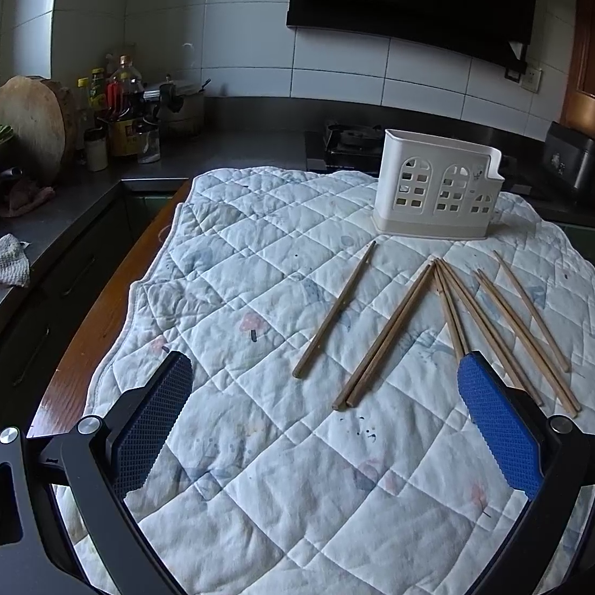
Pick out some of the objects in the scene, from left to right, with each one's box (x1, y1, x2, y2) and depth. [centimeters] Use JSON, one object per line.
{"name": "wooden chopstick", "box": [293, 240, 376, 378], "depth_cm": 29.1}
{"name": "gas stove", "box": [304, 121, 555, 200], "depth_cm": 90.6}
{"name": "wooden chopstick", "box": [333, 261, 435, 410], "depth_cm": 30.5}
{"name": "white plastic utensil holder", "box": [373, 130, 503, 239], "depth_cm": 44.7}
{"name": "wooden chopstick", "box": [434, 266, 466, 360], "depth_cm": 32.0}
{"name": "wooden chopstick", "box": [438, 260, 544, 406], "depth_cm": 26.3}
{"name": "wooden chopstick", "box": [477, 271, 581, 416], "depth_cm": 24.6}

